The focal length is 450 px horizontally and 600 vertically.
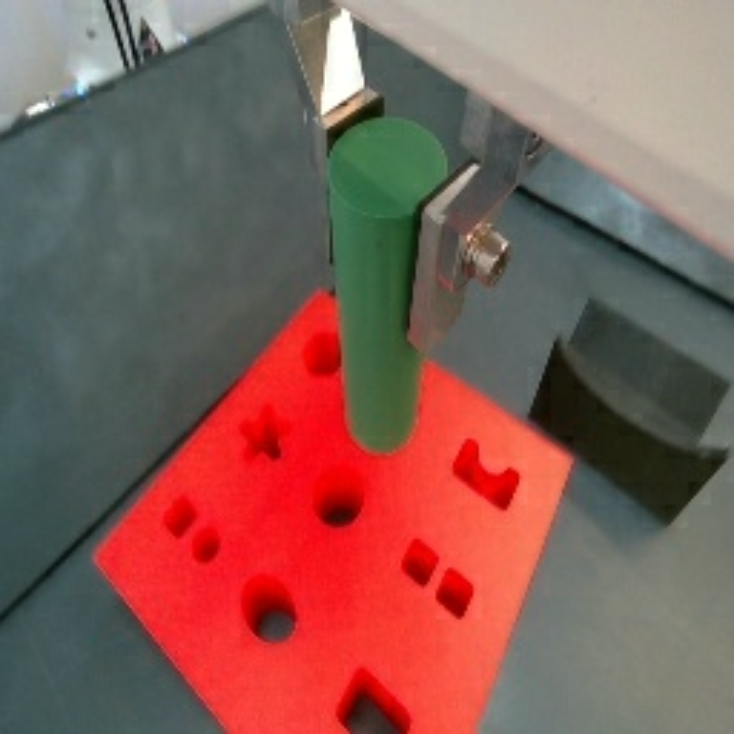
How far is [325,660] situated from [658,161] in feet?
0.808

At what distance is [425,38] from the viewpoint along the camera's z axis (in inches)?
3.10

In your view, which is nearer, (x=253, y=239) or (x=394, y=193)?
(x=394, y=193)

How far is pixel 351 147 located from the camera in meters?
0.124

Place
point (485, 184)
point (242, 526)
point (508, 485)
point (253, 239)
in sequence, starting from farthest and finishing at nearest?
point (253, 239) > point (508, 485) > point (242, 526) > point (485, 184)

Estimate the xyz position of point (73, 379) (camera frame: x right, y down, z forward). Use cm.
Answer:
(-21.4, 0.5, 33.4)

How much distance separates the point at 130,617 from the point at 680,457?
39.1 centimetres

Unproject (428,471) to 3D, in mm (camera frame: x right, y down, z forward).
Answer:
(48, 52, 309)

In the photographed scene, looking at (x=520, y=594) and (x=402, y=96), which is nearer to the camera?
(x=520, y=594)

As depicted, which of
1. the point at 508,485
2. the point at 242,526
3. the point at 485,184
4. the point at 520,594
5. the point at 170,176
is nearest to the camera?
the point at 485,184

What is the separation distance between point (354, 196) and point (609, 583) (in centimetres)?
31.1

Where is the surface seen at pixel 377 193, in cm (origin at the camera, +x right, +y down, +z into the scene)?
(0.5, -3.4, 11.6)

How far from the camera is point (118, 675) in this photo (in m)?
0.293

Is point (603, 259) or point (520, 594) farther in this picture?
point (603, 259)

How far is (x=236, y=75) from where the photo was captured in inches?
16.17

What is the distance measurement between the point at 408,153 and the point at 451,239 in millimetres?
28

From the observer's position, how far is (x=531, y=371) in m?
0.417

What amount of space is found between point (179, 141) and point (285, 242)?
0.366 feet

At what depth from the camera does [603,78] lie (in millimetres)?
61

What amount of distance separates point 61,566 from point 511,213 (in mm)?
519

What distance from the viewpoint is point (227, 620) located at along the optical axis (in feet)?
0.859

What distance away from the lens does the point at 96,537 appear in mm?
341

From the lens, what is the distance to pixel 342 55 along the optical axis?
0.124 m
